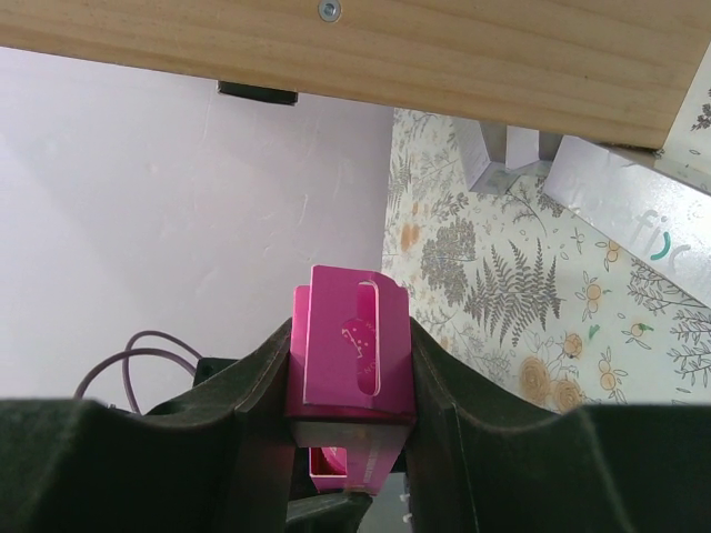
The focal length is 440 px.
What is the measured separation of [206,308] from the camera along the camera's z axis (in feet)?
2.66

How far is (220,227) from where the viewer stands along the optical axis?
79.8 cm

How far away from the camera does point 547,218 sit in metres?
0.36

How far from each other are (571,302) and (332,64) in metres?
0.24

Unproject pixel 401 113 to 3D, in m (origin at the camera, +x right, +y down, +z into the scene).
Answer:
(0.078, -0.270, 0.746)

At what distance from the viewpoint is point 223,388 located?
8.5cm

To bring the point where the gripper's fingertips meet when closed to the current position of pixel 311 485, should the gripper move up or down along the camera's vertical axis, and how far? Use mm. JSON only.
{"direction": "down", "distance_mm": 110}

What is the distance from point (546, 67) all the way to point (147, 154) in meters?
0.71

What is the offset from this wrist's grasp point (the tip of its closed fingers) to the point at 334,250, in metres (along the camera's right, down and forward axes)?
(-0.039, -0.060, 0.698)

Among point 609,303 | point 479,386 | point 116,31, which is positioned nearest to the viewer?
point 479,386

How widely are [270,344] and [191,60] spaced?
0.486 ft

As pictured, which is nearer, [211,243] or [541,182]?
[541,182]

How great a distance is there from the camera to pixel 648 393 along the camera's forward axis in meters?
0.26

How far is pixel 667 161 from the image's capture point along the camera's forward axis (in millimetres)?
251

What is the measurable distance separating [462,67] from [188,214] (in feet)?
2.20

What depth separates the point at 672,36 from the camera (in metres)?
0.23

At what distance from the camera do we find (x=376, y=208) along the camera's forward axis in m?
0.85

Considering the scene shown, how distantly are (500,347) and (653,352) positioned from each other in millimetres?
165

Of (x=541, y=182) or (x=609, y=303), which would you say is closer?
(x=609, y=303)

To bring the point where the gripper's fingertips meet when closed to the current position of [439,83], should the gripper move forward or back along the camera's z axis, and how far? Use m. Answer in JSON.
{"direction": "forward", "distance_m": 0.068}

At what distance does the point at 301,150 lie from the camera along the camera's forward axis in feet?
2.66

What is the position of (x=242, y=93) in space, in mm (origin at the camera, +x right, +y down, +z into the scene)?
(-56, -88, 216)

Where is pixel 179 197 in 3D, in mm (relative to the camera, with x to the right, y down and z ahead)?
(-315, -133, 777)

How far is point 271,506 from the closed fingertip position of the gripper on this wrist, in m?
0.07

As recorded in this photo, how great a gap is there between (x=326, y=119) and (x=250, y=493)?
2.644 ft

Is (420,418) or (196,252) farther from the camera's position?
(196,252)

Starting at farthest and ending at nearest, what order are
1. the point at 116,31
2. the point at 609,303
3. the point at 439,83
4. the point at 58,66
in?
the point at 58,66, the point at 609,303, the point at 439,83, the point at 116,31
